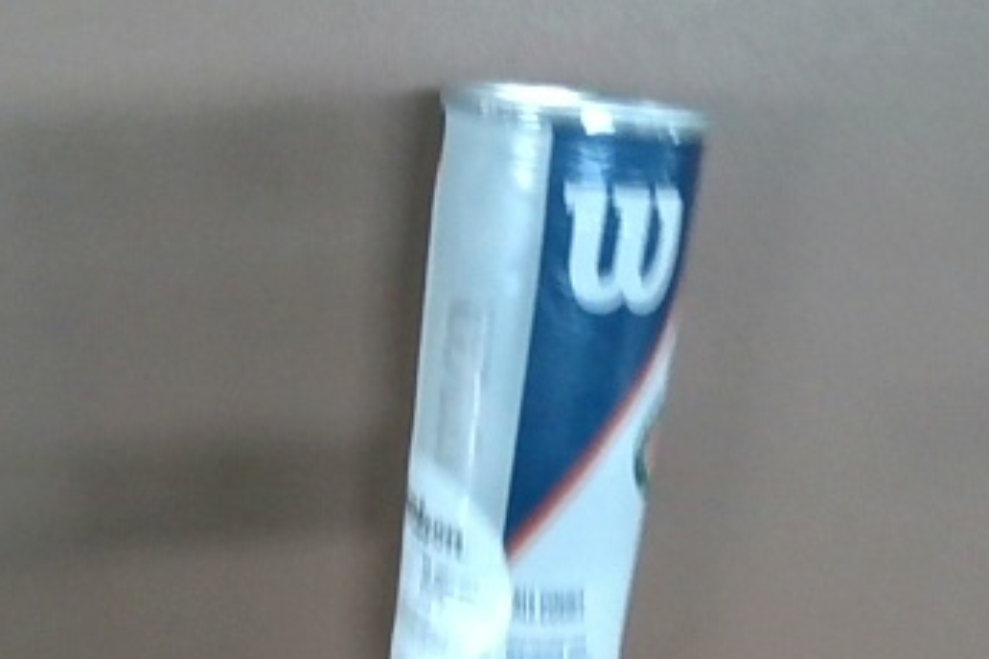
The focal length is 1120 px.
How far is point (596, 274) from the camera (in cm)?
28.6
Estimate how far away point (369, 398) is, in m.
0.373
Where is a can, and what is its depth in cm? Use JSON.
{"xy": [564, 191], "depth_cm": 27.7}
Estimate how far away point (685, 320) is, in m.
0.364
